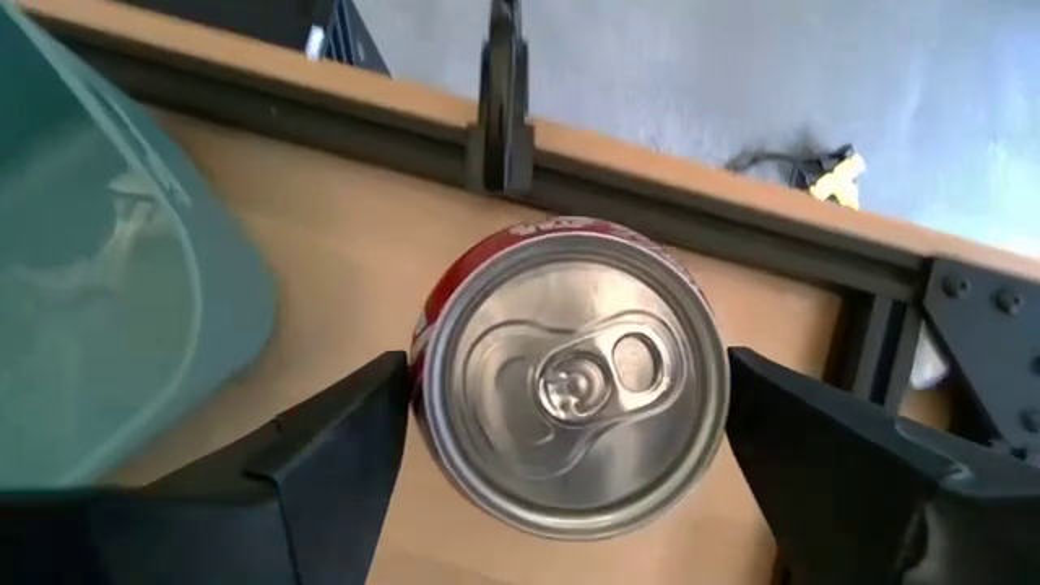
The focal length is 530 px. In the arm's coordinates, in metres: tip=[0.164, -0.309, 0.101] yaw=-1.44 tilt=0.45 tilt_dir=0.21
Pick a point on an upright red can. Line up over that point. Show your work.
Upright red can: at (567, 390)
Where the gripper would land: (570, 383)
Error right in the picture: about -0.002 m
Error up in the picture: about 0.000 m
Picture right, in the arm's axes = (cos(yaw), sin(yaw)) = (cos(-1.44), sin(-1.44)) = (0.130, -0.991)
Picture up, in the arm's axes = (-sin(yaw), cos(yaw)) = (0.991, 0.130)
Move = error right * picture right + error up * picture up = -0.002 * (0.130, -0.991) + 0.000 * (0.991, 0.130) = (0.000, 0.002) m
New position = tip + move = (0.164, -0.309) + (0.000, 0.002) = (0.164, -0.307) m
Length of the move = sqrt(0.000^2 + 0.002^2) = 0.002 m
Lined up before the move (within 0.02 m)? 0.002 < 0.02, so yes
